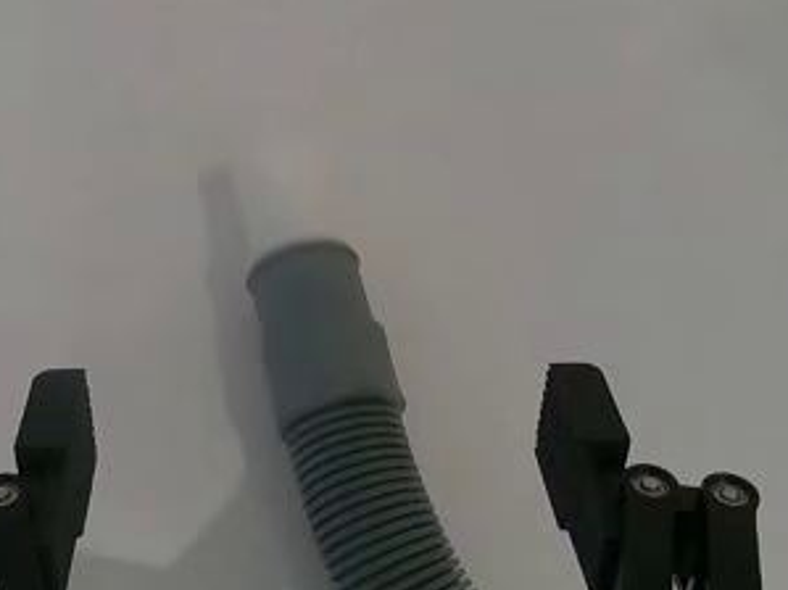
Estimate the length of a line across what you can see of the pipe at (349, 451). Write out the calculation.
Real size ≈ 2.2 cm
Edges: (294, 472), (405, 431)
Size in pixels = √((405 - 294)² + (472 - 431)²) = 118 px
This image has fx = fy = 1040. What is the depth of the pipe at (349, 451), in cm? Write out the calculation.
Depth = focal length × real size / size in pixels = 1040 × 2.2 / 118 = 19.4 cm
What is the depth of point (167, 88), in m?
0.240
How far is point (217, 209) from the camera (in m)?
0.227
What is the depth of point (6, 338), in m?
0.210
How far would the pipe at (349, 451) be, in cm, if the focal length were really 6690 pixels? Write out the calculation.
Depth = focal length × real size / size in pixels = 6690 × 2.2 / 118 = 124.7 cm
